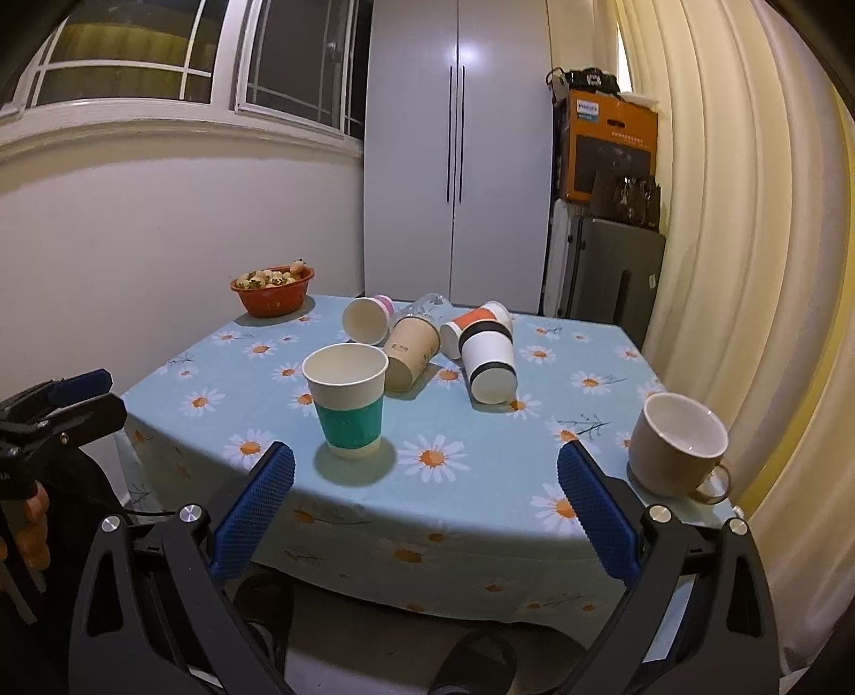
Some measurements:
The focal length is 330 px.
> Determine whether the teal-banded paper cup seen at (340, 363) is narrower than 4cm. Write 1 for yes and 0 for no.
0
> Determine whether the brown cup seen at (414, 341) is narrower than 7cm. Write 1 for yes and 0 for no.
1
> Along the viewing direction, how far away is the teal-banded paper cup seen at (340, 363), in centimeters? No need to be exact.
30cm
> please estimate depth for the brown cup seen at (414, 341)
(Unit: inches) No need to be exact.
16in
